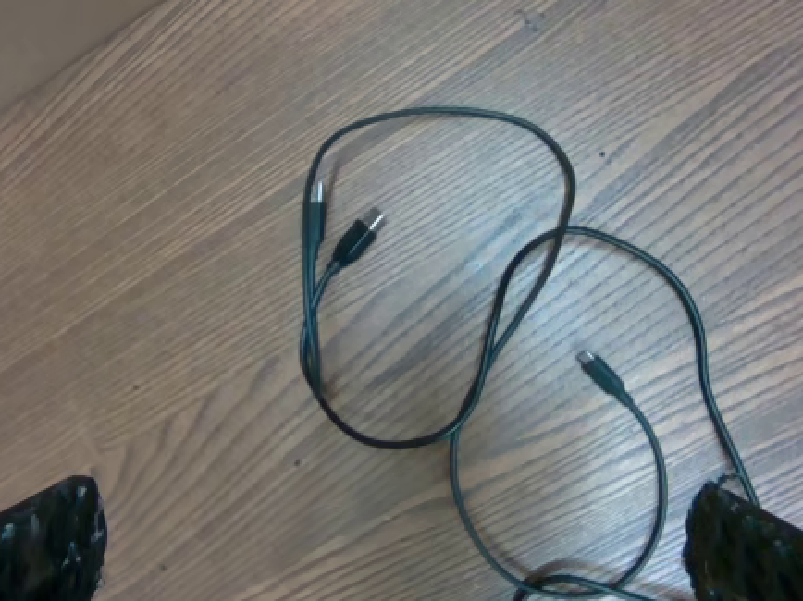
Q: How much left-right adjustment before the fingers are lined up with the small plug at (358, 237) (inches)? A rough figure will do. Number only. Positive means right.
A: -1
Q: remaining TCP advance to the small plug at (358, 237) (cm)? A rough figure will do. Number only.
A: 28
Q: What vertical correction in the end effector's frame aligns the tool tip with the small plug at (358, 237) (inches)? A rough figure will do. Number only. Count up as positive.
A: -2
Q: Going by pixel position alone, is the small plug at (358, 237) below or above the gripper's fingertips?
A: above
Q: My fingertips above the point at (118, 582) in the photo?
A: yes
